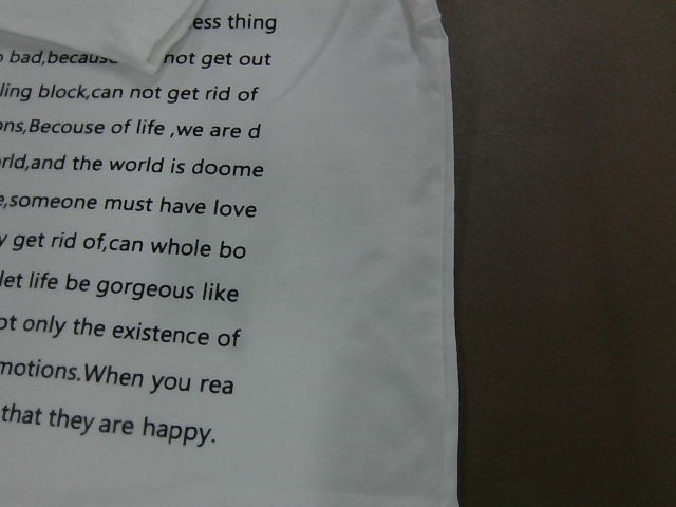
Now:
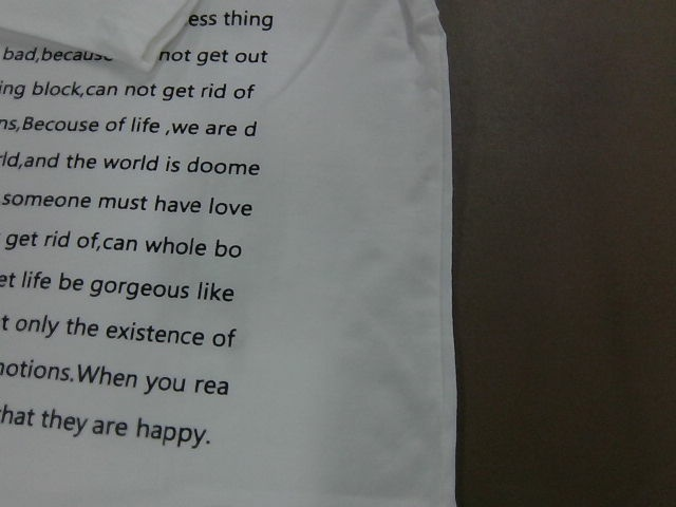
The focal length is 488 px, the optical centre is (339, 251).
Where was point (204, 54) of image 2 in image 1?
[208, 57]
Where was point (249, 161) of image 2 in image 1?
[253, 162]
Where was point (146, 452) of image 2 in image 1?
[152, 451]
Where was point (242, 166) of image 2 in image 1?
[246, 168]
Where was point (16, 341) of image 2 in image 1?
[23, 341]
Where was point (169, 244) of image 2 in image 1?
[174, 245]
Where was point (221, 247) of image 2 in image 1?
[225, 248]
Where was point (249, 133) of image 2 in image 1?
[253, 135]
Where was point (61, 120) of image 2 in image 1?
[67, 123]
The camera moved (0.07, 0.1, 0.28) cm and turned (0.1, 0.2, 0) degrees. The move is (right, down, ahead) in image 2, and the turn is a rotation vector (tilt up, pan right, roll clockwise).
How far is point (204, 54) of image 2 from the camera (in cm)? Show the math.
In image 1: (208, 57)
Lens distortion: small
Without the rotation = (208, 57) rotated by (-0.1, -0.2, 0) degrees = (206, 58)
Shift in y = 58 - 54 = 4 px, too small to triangulate
Depth by eye: about 27.8 cm
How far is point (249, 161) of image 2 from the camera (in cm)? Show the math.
In image 1: (253, 162)
Lens distortion: small
Without the rotation = (253, 162) rotated by (-0.1, -0.2, 0) degrees = (251, 163)
Shift in x = 251 - 249 = 2 px, too small to triangulate
Depth by eye: about 26.0 cm
